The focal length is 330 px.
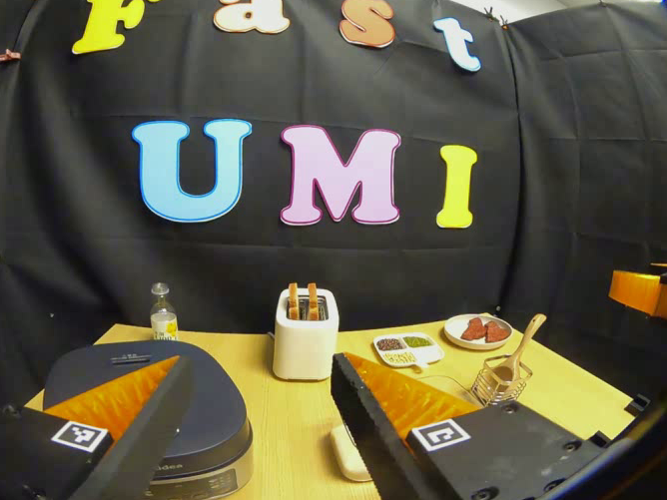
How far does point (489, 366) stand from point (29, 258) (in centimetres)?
117.3

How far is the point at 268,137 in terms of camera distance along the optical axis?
2.611 ft

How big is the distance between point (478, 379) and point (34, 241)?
1170 mm

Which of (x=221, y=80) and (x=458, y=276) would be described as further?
(x=458, y=276)

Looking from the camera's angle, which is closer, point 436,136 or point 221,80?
point 221,80

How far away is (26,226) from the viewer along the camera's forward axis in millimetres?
589

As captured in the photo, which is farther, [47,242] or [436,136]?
[436,136]

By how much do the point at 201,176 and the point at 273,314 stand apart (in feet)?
1.55

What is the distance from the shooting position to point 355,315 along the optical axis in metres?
0.92

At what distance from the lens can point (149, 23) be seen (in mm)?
606

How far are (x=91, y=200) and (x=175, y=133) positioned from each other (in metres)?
0.32

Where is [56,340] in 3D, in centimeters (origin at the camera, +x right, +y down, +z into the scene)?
(-81.2, 35.8, 66.8)

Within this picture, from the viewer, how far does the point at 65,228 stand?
64.5 cm

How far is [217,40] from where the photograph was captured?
2.266ft

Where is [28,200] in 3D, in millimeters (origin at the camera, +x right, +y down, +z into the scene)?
(-854, -138, 588)

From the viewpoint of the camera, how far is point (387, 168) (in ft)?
2.92

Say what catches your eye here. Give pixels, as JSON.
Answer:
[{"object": "spoon", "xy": [515, 347]}, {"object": "dark rice cooker", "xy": [208, 418]}, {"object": "yellow table", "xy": [292, 487]}]

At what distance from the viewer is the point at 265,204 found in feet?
2.68
